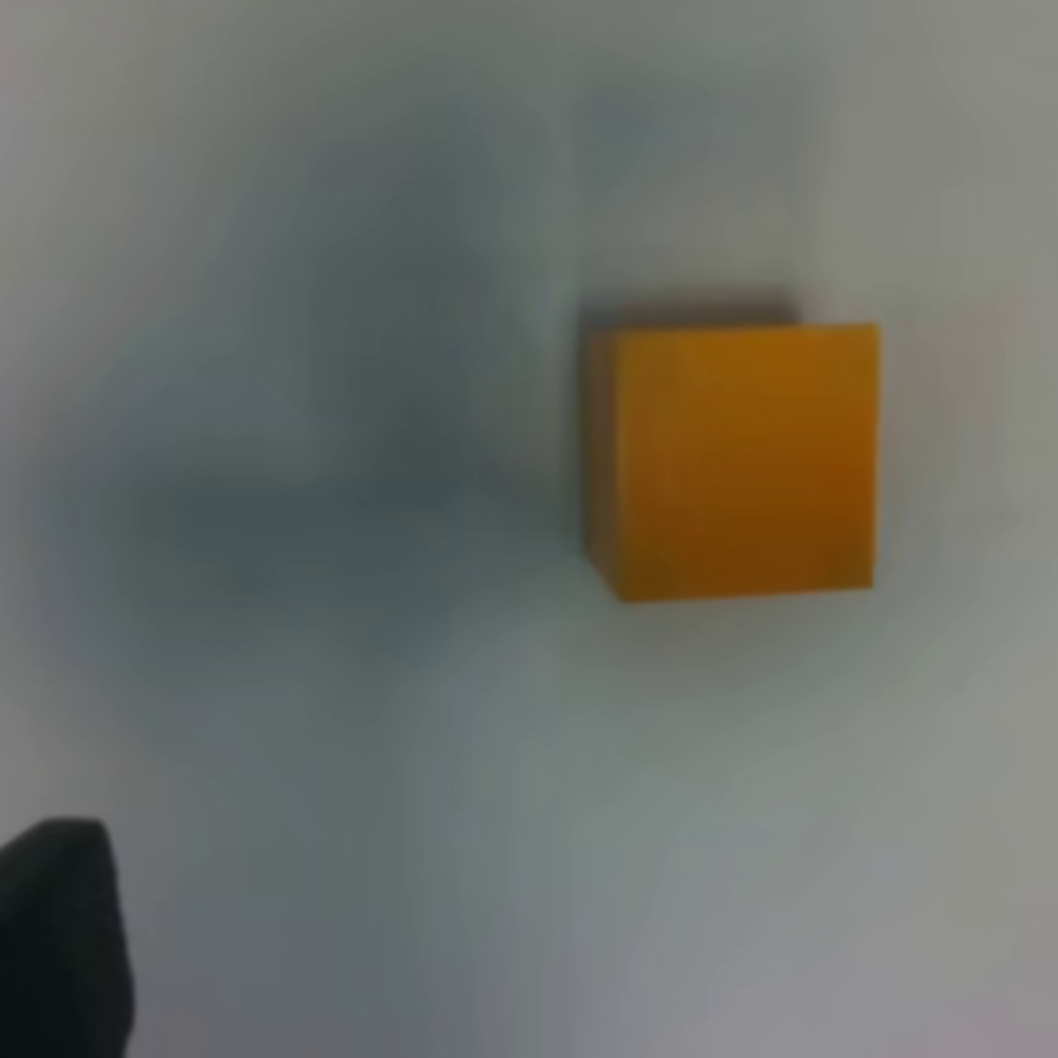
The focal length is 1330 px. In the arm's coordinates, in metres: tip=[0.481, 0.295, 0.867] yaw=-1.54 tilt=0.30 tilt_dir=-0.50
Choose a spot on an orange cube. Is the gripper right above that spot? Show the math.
Orange cube: at (739, 461)
Where the gripper would land: (502, 580)
Error right in the image: about 0.039 m
Error up in the image: about 0.027 m
Image right, in the arm's axes = (cos(yaw), sin(yaw)) = (cos(-1.54), sin(-1.54)) = (0.031, -1.000)
Image up, in the arm's axes = (-sin(yaw), cos(yaw)) = (1.000, 0.031)
Move = error right * image right + error up * image up = 0.039 * (0.031, -1.000) + 0.027 * (1.000, 0.031) = (0.028, -0.038) m
Goal = tip + move = (0.481, 0.295) + (0.028, -0.038) = (0.509, 0.257) m
Length of the move = sqrt(0.028^2 + (-0.038)^2) = 0.047 m
Lined up (within 0.02 m)? 0.047 >= 0.02, so no
